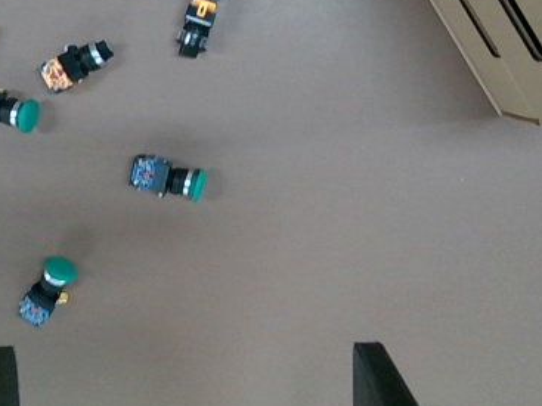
The distance from the camera to the point at [402, 325] comes out to 70.8 cm.
The distance from the camera to the point at [322, 265] is 68.2 cm.
The direct distance between the point at [67, 332] and the point at [322, 265] works out to 31.6 cm.
Seen from the camera, the point at [417, 366] lies at a depth of 72.3 cm.
The 3D distance between the point at [262, 360] and the point at [520, 248] comes to 32.9 cm.
As the crow flies, the point at [160, 40] to the point at [402, 325] is 43.5 cm.
In this image, the depth of the point at [520, 248] is roughly 69.0 cm.
